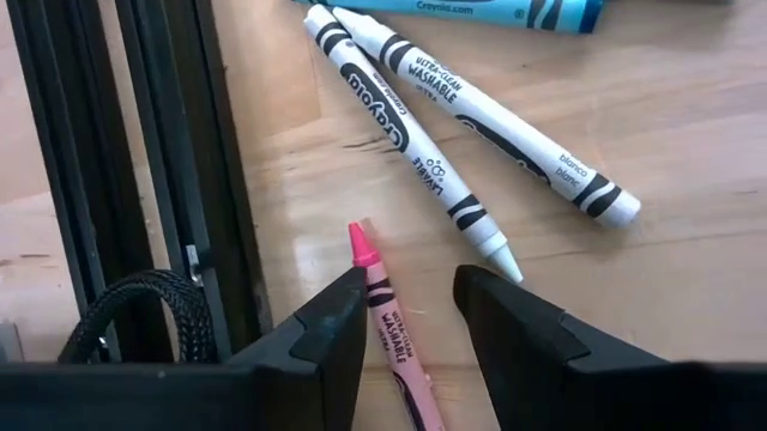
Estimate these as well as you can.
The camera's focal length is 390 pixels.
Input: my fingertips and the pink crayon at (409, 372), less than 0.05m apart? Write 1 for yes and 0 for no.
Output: 1
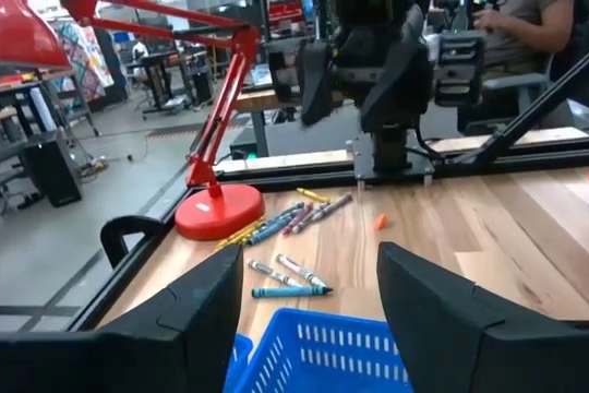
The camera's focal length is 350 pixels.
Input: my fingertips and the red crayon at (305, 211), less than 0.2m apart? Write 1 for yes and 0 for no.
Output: 0
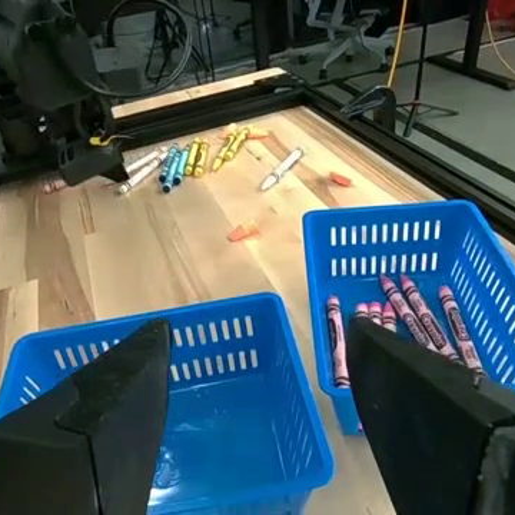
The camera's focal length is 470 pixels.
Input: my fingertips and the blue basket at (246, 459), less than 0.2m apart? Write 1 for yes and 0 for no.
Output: 1
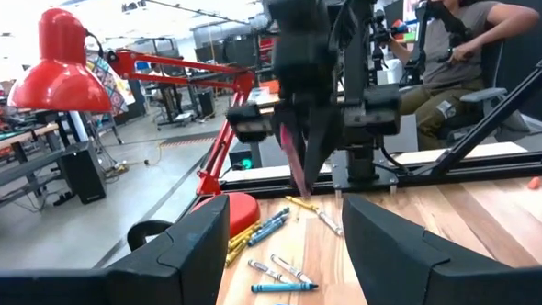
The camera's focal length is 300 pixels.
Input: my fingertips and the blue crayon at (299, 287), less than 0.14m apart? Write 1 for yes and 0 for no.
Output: 0
